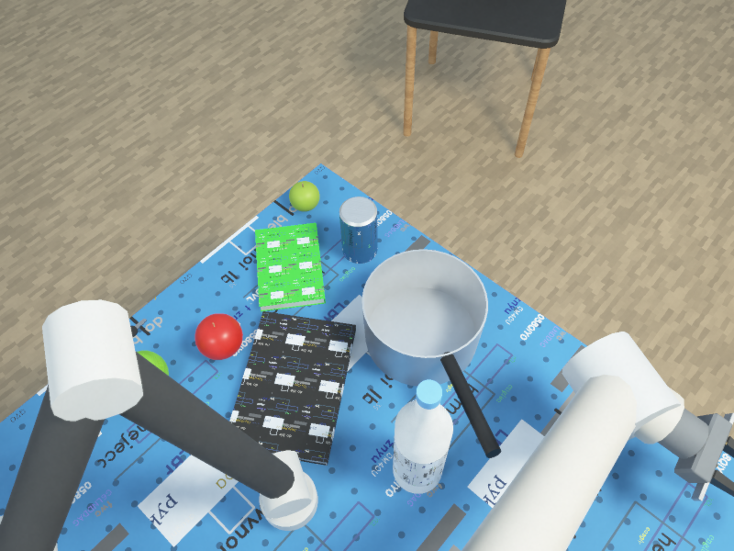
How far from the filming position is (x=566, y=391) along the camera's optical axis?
1076 millimetres

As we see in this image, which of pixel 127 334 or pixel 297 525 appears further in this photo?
pixel 297 525

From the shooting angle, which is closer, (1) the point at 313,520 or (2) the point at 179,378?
(1) the point at 313,520

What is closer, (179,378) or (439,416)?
(439,416)

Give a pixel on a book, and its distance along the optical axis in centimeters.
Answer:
(289, 267), 119.7 centimeters

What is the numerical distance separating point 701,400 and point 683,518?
0.834m

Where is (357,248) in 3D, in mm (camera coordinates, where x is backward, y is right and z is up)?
(-1175, -17, 48)

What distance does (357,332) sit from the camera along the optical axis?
114.2 cm

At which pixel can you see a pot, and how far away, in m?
[428, 323], 1.145 m

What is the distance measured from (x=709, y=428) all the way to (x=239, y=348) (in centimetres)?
71.1

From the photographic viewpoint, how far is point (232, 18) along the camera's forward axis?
2.592 metres

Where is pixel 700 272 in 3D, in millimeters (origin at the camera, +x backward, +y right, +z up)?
(-1910, 972, 9)

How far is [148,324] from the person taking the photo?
1159 mm

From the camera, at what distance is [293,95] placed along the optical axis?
92.36 inches

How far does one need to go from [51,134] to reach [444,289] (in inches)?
67.72

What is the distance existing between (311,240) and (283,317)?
0.554ft

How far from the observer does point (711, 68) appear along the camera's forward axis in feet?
7.824

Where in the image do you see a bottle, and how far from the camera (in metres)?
(421, 440), 0.821 metres

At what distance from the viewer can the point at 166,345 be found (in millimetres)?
1135

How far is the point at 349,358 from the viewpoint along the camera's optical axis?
3.618 ft
